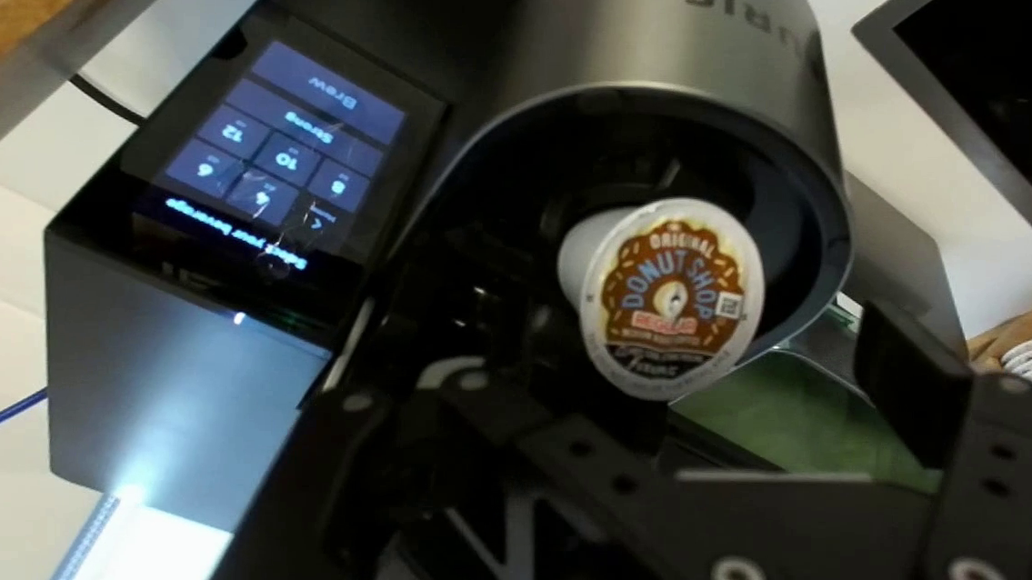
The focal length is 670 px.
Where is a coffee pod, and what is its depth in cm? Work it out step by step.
Location: (658, 265)
Edges: (581, 327), (760, 258)
Size in pixels = sqrt((760 - 581)**2 + (327 - 258)**2) = 192 px
Real size ~ 4.9 cm
Distance from the camera = focal length * real size / size in pixels = 670 * 4.9 / 192 = 17.1 cm
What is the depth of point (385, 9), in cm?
28.4
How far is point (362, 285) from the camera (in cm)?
21.5
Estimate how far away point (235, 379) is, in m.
0.222
